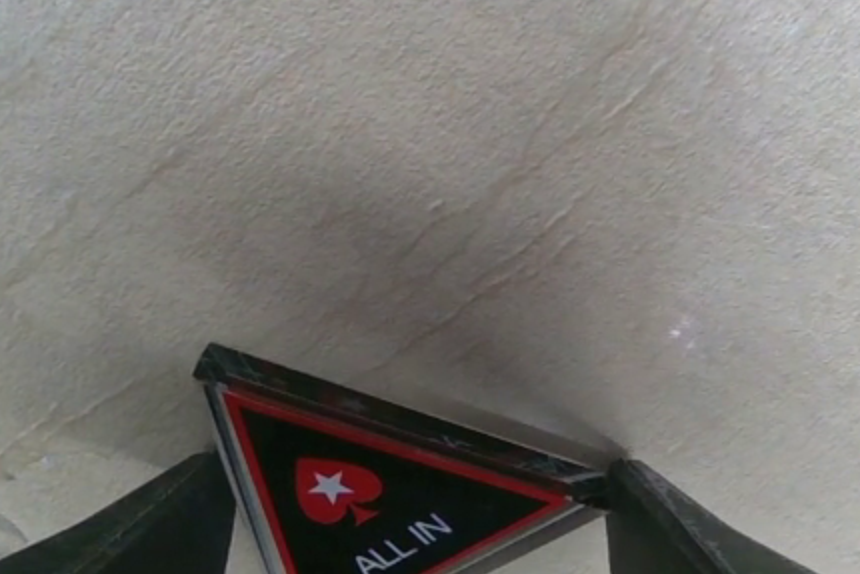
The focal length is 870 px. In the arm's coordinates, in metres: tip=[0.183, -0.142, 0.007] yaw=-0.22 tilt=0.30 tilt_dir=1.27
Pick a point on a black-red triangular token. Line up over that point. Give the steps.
Black-red triangular token: at (397, 525)
Going straight down, the gripper lands at: (418, 472)
Error right in the image ≈ -0.004 m
Error up in the image ≈ -0.007 m
Image right, in the arm's axes = (cos(yaw), sin(yaw)) = (cos(-0.22), sin(-0.22)) = (0.976, -0.218)
Image up, in the arm's axes = (-sin(yaw), cos(yaw)) = (0.218, 0.976)
Move = error right · image right + error up · image up = -0.004 · (0.976, -0.218) + (-0.007) · (0.218, 0.976) = (-0.005, -0.006) m
Target = tip + move = (0.183, -0.142) + (-0.005, -0.006) = (0.178, -0.148) m
Distance to move = √((-0.005)² + (-0.006)²) = 0.008 m
Lined up to begin with (within 0.02 m)? 0.008 < 0.02, so yes
